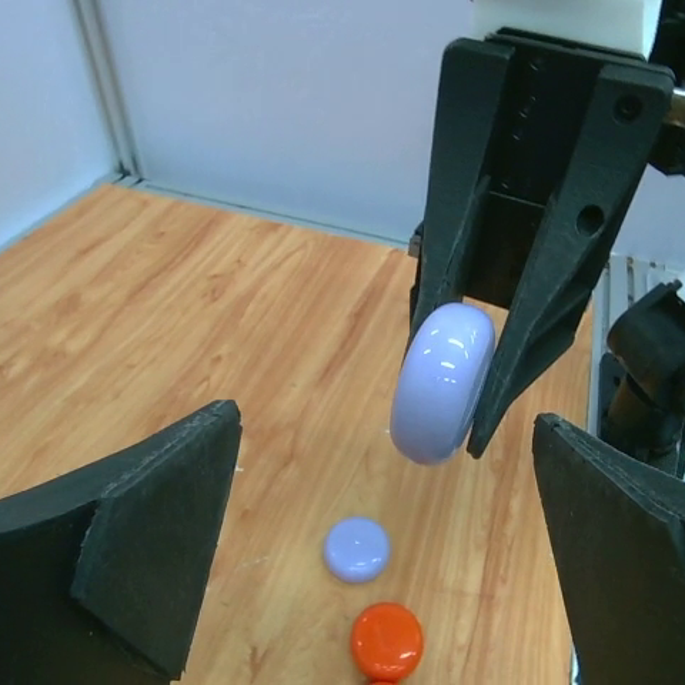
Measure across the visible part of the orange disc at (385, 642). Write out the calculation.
Real size ≈ 4.7 cm
Edges: (351, 642), (423, 642)
Size in the image = 423 - 351 = 72 px
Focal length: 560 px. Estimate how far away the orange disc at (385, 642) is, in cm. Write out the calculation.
Depth = focal length * real size / size in the image = 560 * 4.7 / 72 = 36.6 cm
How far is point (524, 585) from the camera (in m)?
0.415
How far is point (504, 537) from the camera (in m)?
0.443
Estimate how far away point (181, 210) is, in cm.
77.2
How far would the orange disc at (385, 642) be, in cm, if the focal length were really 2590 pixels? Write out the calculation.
Depth = focal length * real size / size in the image = 2590 * 4.7 / 72 = 169.1 cm
